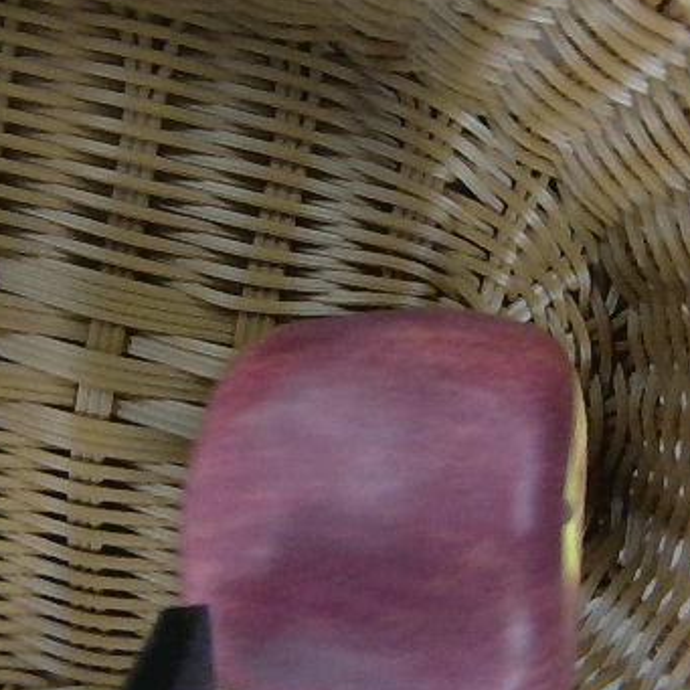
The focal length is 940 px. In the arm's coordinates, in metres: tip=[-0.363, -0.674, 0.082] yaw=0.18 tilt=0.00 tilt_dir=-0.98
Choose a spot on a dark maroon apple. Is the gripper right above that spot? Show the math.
Dark maroon apple: pixel (385, 484)
Where the gripper would land: (469, 630)
Error right in the image ≈ -0.014 m
Error up in the image ≈ 0.026 m
Image right, in the arm's axes = (cos(yaw), sin(yaw)) = (cos(0.18), sin(0.18)) = (0.984, 0.179)
Image up, in the arm's axes = (-sin(yaw), cos(yaw)) = (-0.179, 0.984)
Move = error right × image right + error up × image up = -0.014 × (0.984, 0.179) + 0.026 × (-0.179, 0.984) = (-0.018, 0.023) m
Goal = tip + move = (-0.363, -0.674) + (-0.018, 0.023) = (-0.381, -0.651) m
Length of the move = √((-0.018)² + 0.023²) = 0.029 m
Lined up (within 0.02 m)? 0.029 ≥ 0.02, so no
